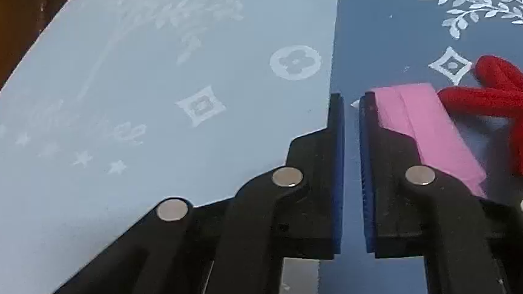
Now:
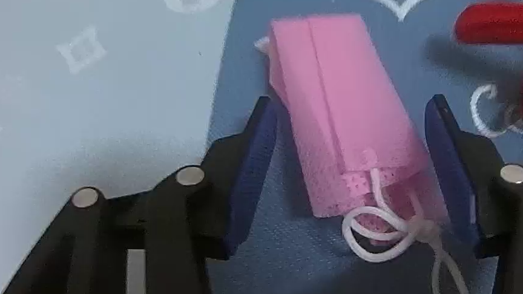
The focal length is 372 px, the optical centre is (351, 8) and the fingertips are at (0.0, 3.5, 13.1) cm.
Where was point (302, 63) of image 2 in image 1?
[398, 120]
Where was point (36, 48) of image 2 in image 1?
[157, 103]
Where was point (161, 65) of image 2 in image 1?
[279, 120]
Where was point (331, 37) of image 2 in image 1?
[415, 101]
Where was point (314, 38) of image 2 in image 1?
[404, 102]
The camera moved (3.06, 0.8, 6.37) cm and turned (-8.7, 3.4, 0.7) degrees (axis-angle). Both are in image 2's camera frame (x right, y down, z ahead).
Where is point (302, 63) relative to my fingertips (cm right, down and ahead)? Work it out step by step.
Same point in image 1: (398, 120)
Lens distortion: small
With the camera's turn undone = (398, 120) rotated by (8.7, -3.4, -0.7) degrees = (375, 60)
Shift in x = 375 − 302 = 73 px
Pixels from centre = 375 − 351 = 24 px
Depth = (focal length × move right − pixels from centre × move ahead) ÷ shift = (372 × 3.06 − 24 × 6.37) ÷ 73 = (1138.32 − 152.88) ÷ 73 = 985.44 ÷ 73 = 13.5 cm
Right of the camera = (x − centre x) × depth ÷ focal length = (302 − 351) × 13.5 ÷ 372 = -1.8 cm
Down from the camera = (y − centre y) × depth ÷ focal length = (63 − 8) × 13.5 ÷ 372 = 2.0 cm
Offset = (right, down, depth) − fingertips = (-1.8, 2.0, 13.5) − (0.0, 3.5, 13.1) = (-1.8, -1.5, 0.4) cm
Would closing now pinch that exact spot? maybe
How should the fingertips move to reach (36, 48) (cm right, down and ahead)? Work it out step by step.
Same point in image 1: (157, 103)
Lens distortion: too large to triangulate
Depth ≈ 14.6 cm
Right of the camera ≈ -17.1 cm
Down from the camera ≈ 2.2 cm
Offset = (right, down, depth) − fingertips = (-17.1, 2.2, 14.6) − (0.0, 3.5, 13.1) = (-17.1, -1.3, 1.5) cm
Would closing now pinch that exact spot? no
